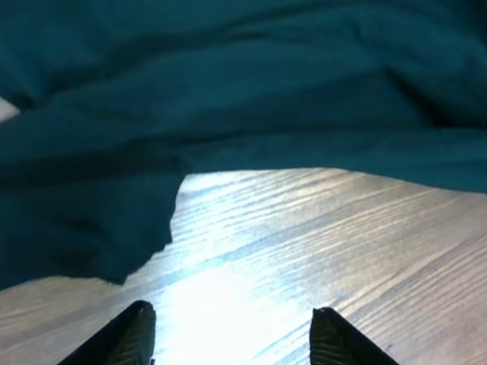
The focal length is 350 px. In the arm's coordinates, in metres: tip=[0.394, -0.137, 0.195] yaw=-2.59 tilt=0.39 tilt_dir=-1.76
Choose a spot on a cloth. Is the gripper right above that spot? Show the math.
Cloth: pixel (415, 91)
Going straight down, the gripper lands at: (167, 196)
Offset right in the picture ≈ 0.227 m
Offset up in the picture ≈ 0.093 m
Picture right, in the arm's axes = (cos(yaw), sin(yaw)) = (cos(-2.59), sin(-2.59)) = (-0.852, -0.524)
Picture up, in the arm's axes = (-sin(yaw), cos(yaw)) = (0.524, -0.852)
Move = offset right · picture right + offset up · picture up = 0.227 · (-0.852, -0.524) + 0.093 · (0.524, -0.852) = (-0.145, -0.198) m
Goal = tip + move = (0.394, -0.137) + (-0.145, -0.198) = (0.249, -0.335) m
Distance to move = √((-0.145)² + (-0.198)²) = 0.245 m
Lined up (within 0.02 m)? 0.245 ≥ 0.02, so no
